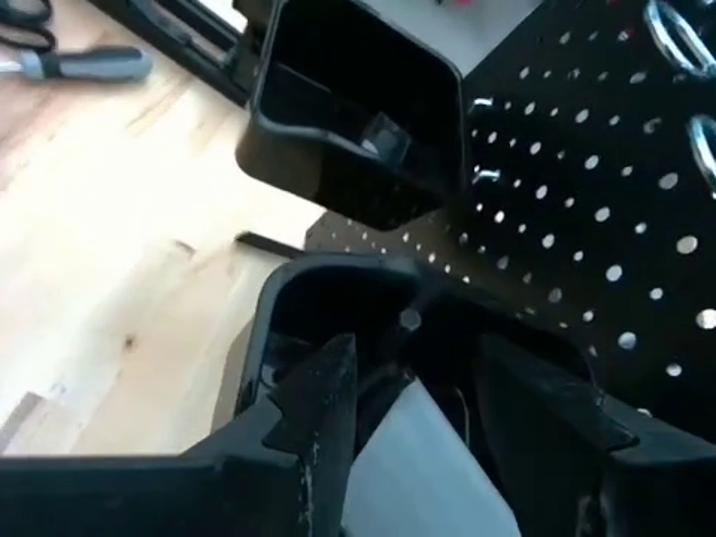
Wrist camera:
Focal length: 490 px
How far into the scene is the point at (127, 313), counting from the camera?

37.7 centimeters

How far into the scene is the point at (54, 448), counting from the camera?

32.3 centimeters

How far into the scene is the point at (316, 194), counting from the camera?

27.0 centimeters

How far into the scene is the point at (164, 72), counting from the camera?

47.6 centimeters

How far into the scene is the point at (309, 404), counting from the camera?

7.0 centimeters

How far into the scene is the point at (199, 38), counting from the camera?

49.9 centimeters

